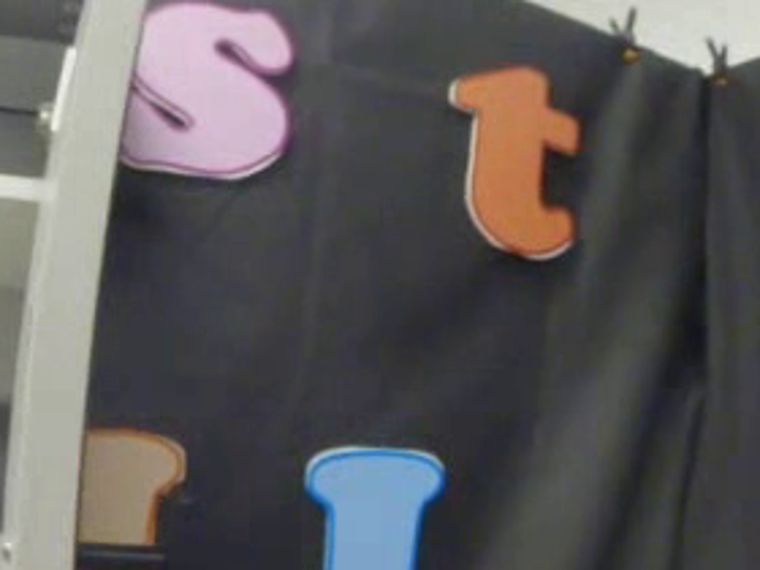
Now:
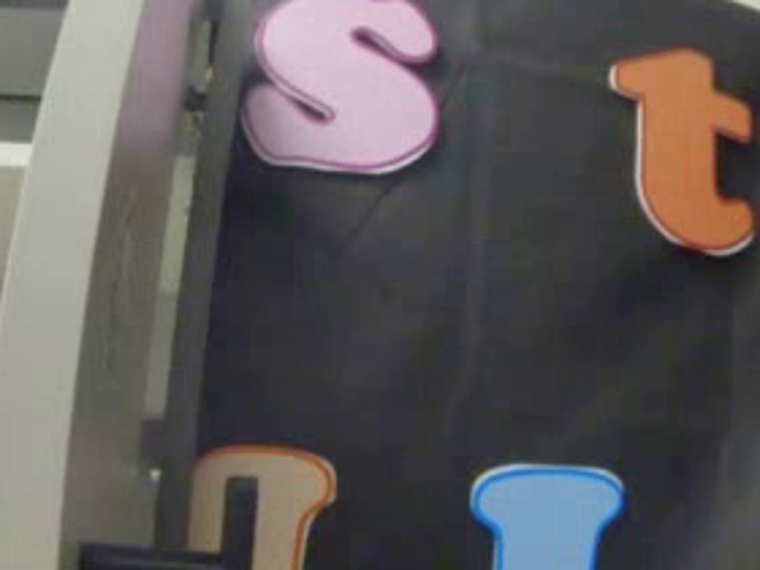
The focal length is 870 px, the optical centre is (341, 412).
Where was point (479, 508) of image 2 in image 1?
[313, 487]
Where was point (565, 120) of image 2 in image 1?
[406, 131]
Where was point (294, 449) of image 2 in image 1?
[149, 432]
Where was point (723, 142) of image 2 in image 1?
[550, 154]
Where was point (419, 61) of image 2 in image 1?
[275, 72]
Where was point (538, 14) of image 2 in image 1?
[388, 30]
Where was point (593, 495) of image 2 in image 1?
[417, 475]
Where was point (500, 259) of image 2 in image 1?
[337, 260]
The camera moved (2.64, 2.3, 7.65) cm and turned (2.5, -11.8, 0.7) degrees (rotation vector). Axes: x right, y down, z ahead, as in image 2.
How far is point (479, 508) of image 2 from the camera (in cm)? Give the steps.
In image 1: (313, 487)
Lens distortion: too large to triangulate
Depth: about 79.0 cm
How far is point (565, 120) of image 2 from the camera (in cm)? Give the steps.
In image 1: (406, 131)
Lens distortion: too large to triangulate
Depth: about 83.1 cm
